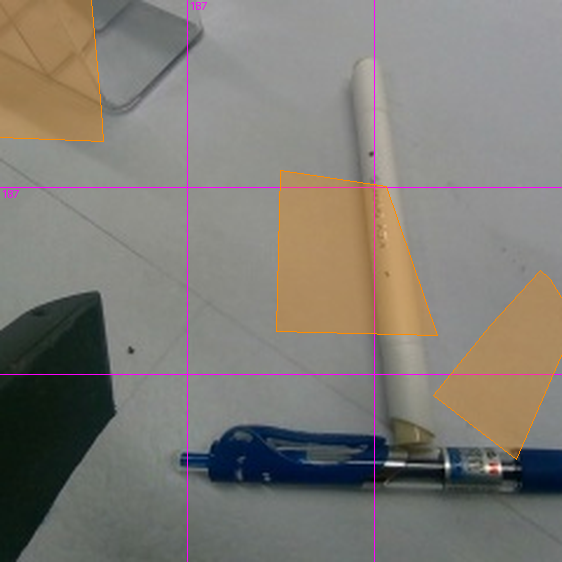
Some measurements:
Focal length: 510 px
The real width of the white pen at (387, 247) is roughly 1.2 centimeters.
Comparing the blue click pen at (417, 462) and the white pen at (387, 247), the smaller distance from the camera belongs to the blue click pen.
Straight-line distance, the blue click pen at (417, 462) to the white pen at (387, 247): 6.6 centimeters.
